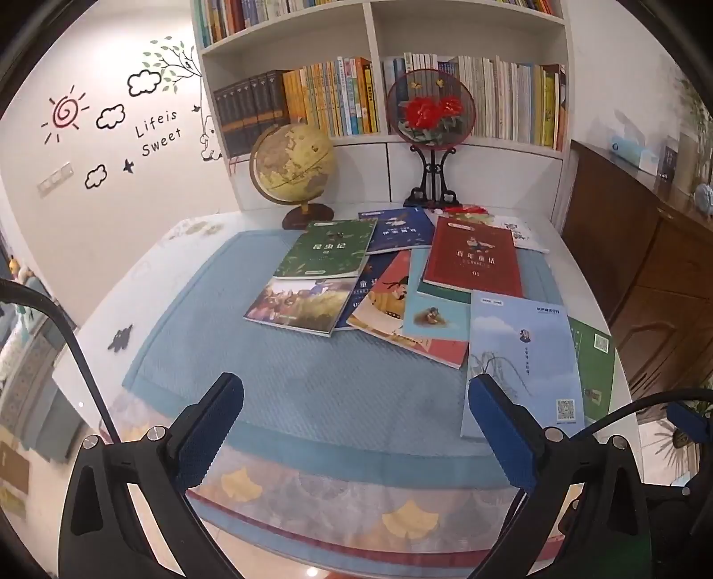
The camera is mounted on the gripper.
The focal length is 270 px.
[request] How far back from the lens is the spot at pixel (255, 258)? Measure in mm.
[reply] 576 millimetres
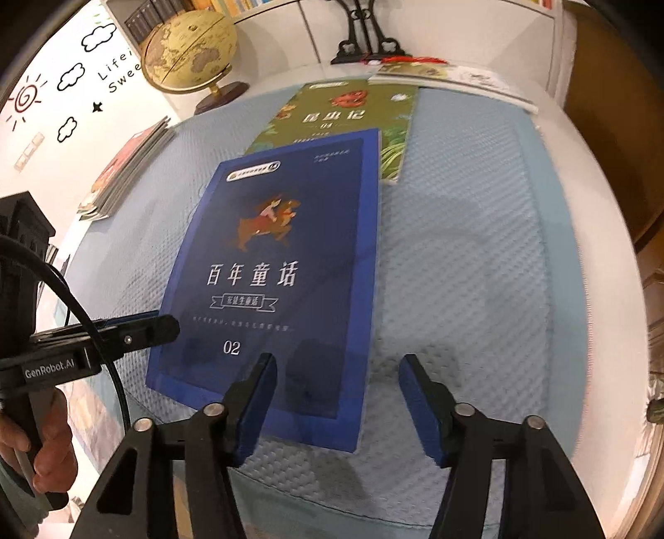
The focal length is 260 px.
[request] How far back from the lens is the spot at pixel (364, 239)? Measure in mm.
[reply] 145 millimetres
